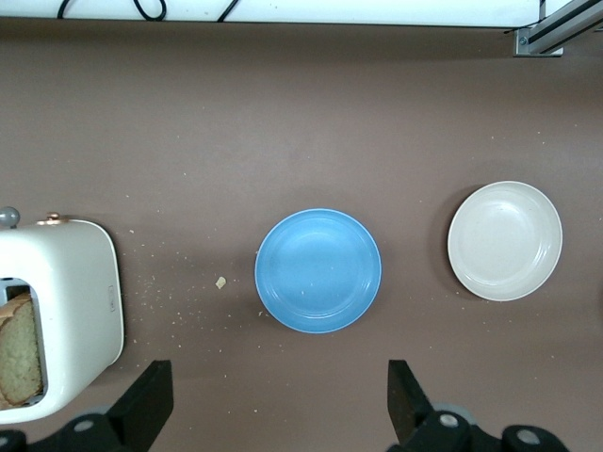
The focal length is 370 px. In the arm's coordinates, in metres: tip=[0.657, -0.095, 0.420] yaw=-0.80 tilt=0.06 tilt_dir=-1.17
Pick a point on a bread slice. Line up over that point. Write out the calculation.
Bread slice: at (20, 348)
Where the gripper would land: (283, 240)
Offset right in the image ~ -0.284 m
Offset up in the image ~ -0.085 m
Image right, in the arm's axes = (cos(yaw), sin(yaw)) = (cos(-0.80), sin(-0.80)) = (0.697, -0.717)
Image up, in the arm's axes = (-sin(yaw), cos(yaw)) = (0.717, 0.697)
Move = offset right * image right + offset up * image up = -0.284 * (0.697, -0.717) + (-0.085) * (0.717, 0.697) = (-0.259, 0.144) m
Target = tip + move = (0.657, -0.095) + (-0.259, 0.144) = (0.398, 0.049) m
Length of the move = sqrt((-0.259)**2 + 0.144**2) = 0.296 m
Lined up already (within 0.02 m)? 0.296 >= 0.02, so no
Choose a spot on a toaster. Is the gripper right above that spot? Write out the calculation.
Toaster: at (67, 310)
Where the gripper would land: (283, 240)
Offset right in the image ~ -0.254 m
Offset up in the image ~ -0.055 m
Image right, in the arm's axes = (cos(yaw), sin(yaw)) = (cos(-0.80), sin(-0.80)) = (0.697, -0.717)
Image up, in the arm's axes = (-sin(yaw), cos(yaw)) = (0.717, 0.697)
Move = offset right * image right + offset up * image up = -0.254 * (0.697, -0.717) + (-0.055) * (0.717, 0.697) = (-0.216, 0.144) m
Target = tip + move = (0.657, -0.095) + (-0.216, 0.144) = (0.441, 0.049) m
Length of the move = sqrt((-0.216)**2 + 0.144**2) = 0.260 m
Lined up (within 0.02 m)? 0.260 >= 0.02, so no
